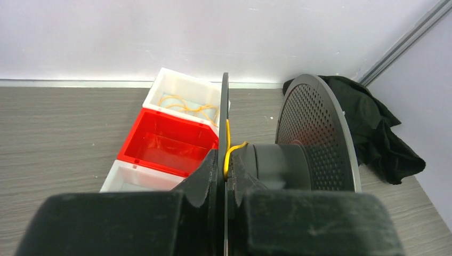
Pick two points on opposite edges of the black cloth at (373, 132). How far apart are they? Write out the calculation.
Actual span: about 35.7 cm
Edges: (339, 76), (401, 178)
Apparent span = sqrt((401 - 339)^2 + (178 - 76)^2) = 119 px
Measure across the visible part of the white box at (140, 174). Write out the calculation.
Actual span: about 10.8 cm
Edges: (107, 176), (174, 174)
Apparent span = sqrt((174 - 107)^2 + (176 - 174)^2) = 67 px
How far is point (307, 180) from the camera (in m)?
0.160
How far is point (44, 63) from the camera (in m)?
0.506
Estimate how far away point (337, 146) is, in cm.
12.6
